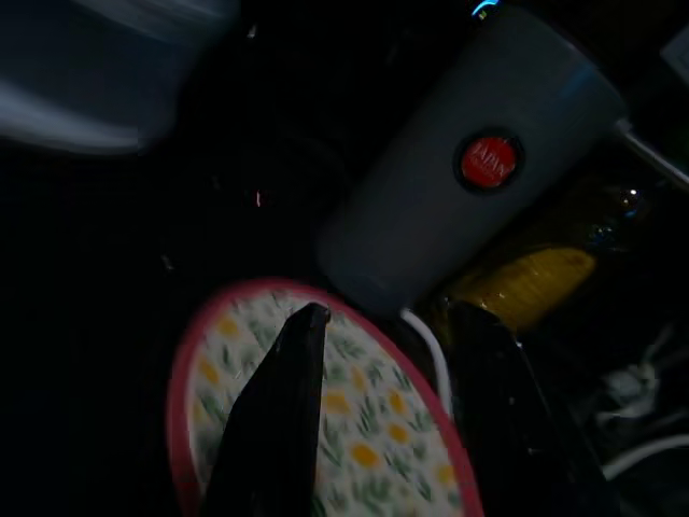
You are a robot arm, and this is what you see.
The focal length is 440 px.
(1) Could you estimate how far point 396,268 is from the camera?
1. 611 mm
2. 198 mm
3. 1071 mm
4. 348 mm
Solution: 4
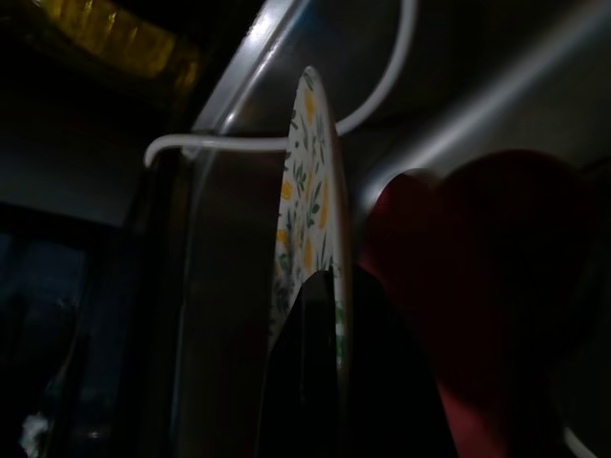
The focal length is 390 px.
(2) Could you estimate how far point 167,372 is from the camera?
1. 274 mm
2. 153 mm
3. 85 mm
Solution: 1
